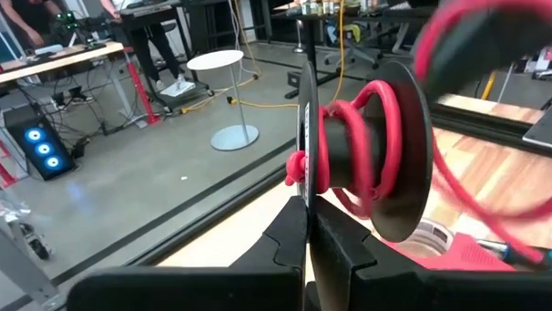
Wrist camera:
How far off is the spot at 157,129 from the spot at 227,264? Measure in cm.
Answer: 269.2 cm
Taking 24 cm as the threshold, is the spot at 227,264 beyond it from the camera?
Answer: Yep
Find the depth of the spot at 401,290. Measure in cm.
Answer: 4.0 cm
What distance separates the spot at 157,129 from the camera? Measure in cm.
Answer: 285.2 cm
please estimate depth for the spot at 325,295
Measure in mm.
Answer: 79 mm
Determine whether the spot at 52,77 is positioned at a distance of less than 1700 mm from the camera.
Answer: Nope
